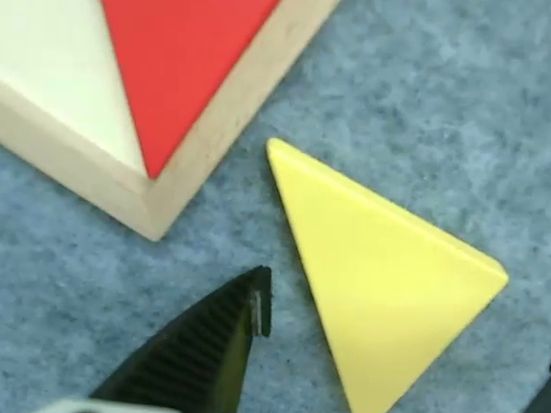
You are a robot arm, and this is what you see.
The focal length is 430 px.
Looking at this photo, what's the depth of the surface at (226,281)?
12.0 cm
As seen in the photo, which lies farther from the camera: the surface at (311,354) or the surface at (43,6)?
the surface at (311,354)
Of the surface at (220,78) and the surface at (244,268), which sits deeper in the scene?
the surface at (244,268)
